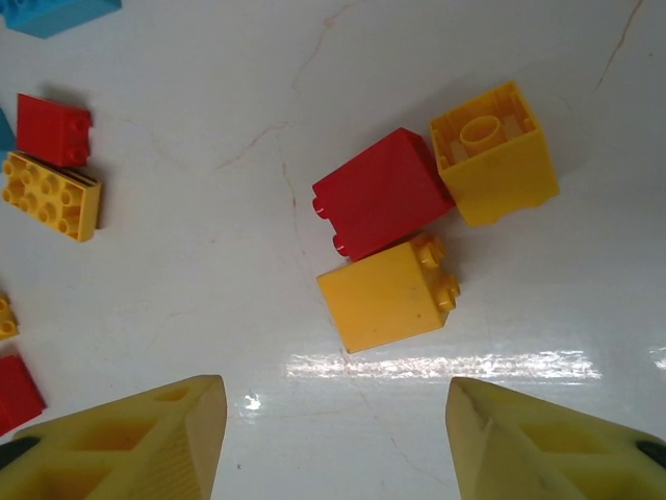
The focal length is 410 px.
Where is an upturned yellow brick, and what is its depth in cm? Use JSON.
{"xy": [493, 155], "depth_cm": 12.3}
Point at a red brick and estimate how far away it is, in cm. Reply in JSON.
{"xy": [381, 206], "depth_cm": 13.8}
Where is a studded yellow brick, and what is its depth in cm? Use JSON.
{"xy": [387, 295], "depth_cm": 14.3}
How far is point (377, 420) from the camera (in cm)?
18.9
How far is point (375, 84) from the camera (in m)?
0.163
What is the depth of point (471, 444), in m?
0.079
